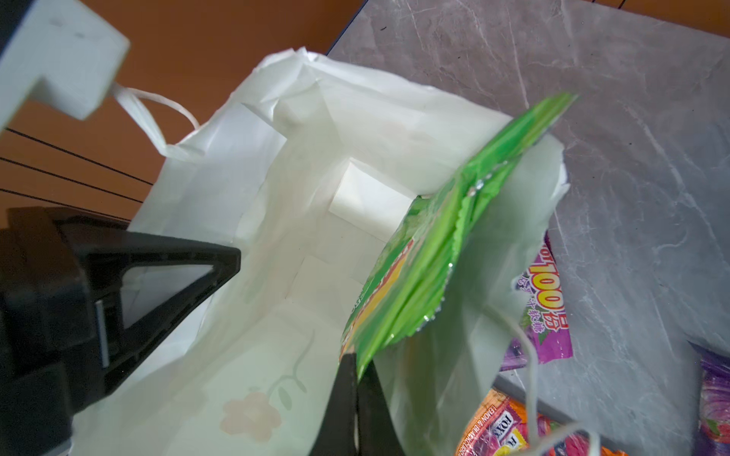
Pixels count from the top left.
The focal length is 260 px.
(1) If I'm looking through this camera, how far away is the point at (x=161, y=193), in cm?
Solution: 11.2cm
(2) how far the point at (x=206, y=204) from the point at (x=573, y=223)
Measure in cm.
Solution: 39.3cm
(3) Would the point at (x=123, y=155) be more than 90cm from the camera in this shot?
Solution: No
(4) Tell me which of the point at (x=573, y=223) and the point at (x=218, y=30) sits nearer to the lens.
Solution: The point at (x=573, y=223)
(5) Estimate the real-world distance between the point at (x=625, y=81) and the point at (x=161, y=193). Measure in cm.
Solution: 52.2cm
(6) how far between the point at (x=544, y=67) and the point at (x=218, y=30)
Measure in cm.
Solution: 49.0cm
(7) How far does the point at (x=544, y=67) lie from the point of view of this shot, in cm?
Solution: 37.5cm
